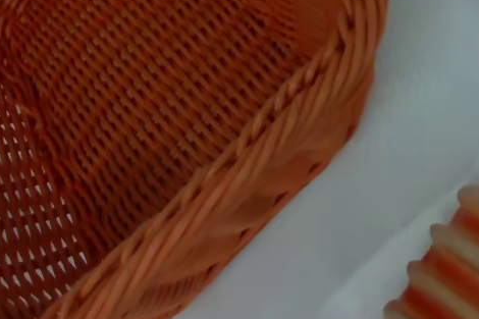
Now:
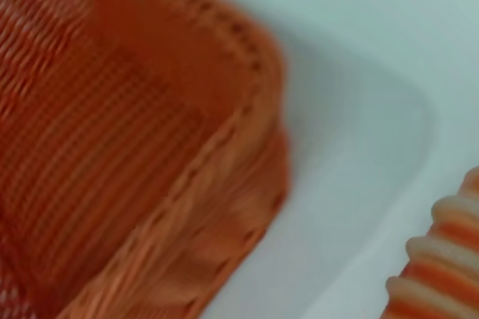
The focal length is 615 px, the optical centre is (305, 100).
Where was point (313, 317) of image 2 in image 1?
[367, 267]
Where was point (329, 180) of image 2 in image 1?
[397, 118]
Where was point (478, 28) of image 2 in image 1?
out of view
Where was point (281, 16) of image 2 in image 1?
out of view
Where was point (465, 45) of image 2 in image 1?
out of view
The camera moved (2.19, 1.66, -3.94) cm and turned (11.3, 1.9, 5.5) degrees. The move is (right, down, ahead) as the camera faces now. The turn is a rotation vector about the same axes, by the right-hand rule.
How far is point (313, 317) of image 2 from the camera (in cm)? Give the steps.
Match in image 1: (367, 267)
Lens distortion: small
With the camera's turn undone = (367, 267) rotated by (-11.3, -1.9, -5.5) degrees = (373, 399)
Shift in y = 399 − 317 = 82 px
Pixels from centre = 399 − 100 = 299 px
Depth = (focal length × move down − pixels from centre × move ahead) ÷ shift = (615 × 1.66 − 299 × (-3.94)) ÷ 82 = (1020.9 − (-1178.06)) ÷ 82 = 2198.96 ÷ 82 = 26.8 cm
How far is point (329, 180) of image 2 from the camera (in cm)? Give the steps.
Match in image 1: (397, 118)
Lens distortion: small
With the camera's turn undone = (397, 118) rotated by (-11.3, -1.9, -5.5) degrees = (385, 233)
Shift in x = 385 − 329 = 56 px
Pixels from centre = 385 − 305 = 80 px
Depth = (focal length × move right − pixels from centre × move ahead) ÷ shift = (615 × 2.19 − 80 × (-3.94)) ÷ 56 = (1346.85 − (-315.2)) ÷ 56 = 1662.05 ÷ 56 = 29.7 cm
